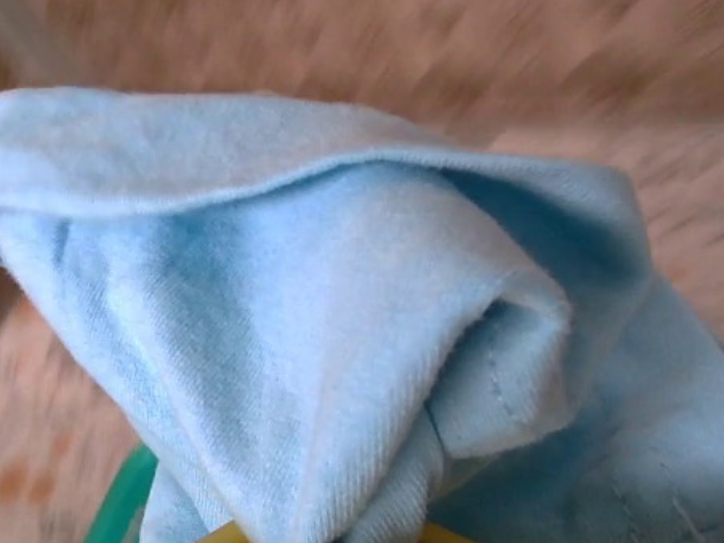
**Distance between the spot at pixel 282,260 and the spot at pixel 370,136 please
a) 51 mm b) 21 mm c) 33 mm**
b

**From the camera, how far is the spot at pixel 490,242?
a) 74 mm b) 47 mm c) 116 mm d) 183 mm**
a

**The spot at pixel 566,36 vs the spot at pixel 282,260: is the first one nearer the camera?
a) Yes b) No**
b

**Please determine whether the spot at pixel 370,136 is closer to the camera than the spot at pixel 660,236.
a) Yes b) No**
a

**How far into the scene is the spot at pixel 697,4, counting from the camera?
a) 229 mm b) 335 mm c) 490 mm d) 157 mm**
c

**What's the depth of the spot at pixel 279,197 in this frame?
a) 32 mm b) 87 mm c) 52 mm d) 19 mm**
b

